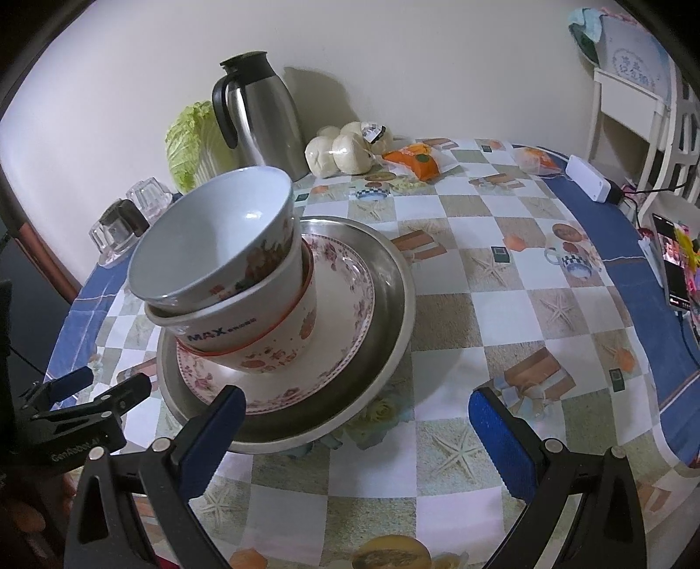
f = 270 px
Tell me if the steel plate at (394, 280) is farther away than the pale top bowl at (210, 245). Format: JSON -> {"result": true}
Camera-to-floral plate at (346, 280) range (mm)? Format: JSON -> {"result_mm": 234}
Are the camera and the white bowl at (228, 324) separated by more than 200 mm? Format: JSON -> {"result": false}
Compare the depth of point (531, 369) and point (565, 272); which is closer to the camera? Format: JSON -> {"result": "point (531, 369)"}
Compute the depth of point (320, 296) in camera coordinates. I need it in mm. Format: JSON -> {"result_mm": 247}
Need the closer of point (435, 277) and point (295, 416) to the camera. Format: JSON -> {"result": "point (295, 416)"}
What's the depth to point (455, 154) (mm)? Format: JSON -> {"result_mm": 439}
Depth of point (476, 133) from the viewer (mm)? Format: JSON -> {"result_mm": 460}
